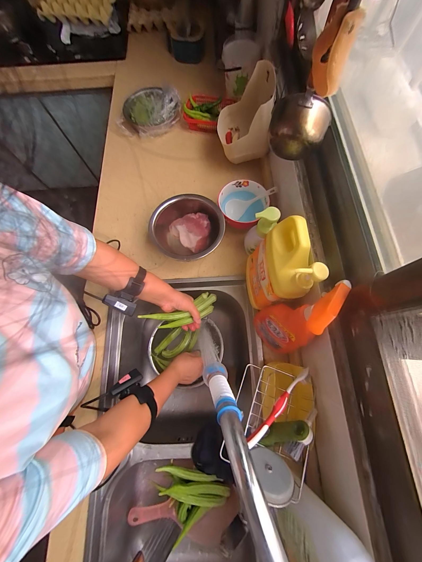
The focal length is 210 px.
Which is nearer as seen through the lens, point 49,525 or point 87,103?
point 49,525

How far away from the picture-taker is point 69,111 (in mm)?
1111

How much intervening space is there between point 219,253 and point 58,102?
1255mm

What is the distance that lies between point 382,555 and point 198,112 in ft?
3.690

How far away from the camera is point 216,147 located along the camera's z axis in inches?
31.42

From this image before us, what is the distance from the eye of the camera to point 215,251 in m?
0.624

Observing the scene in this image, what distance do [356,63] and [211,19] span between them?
0.969 meters

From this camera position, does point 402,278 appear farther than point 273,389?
No

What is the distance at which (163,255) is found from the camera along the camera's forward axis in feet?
2.068

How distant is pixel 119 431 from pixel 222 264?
437mm

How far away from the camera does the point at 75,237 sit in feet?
1.205

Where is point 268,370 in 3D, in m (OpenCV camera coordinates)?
(0.120, 0.186, 0.443)

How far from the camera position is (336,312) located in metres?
0.295

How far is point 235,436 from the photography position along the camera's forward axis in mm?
230

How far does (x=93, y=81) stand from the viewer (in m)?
1.045

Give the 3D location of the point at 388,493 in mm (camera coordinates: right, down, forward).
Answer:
(246, 295, 294)

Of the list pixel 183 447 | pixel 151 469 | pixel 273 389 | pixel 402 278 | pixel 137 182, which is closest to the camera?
pixel 402 278

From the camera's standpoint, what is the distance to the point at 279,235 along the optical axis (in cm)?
41.5

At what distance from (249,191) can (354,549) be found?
711 mm

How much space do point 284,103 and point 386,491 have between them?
583 mm

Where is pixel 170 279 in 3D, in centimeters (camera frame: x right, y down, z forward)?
(-11.3, -0.4, 59.5)

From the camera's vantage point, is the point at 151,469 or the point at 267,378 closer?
the point at 267,378

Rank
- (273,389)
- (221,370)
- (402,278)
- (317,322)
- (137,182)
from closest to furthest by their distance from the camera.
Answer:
(402,278)
(317,322)
(221,370)
(273,389)
(137,182)
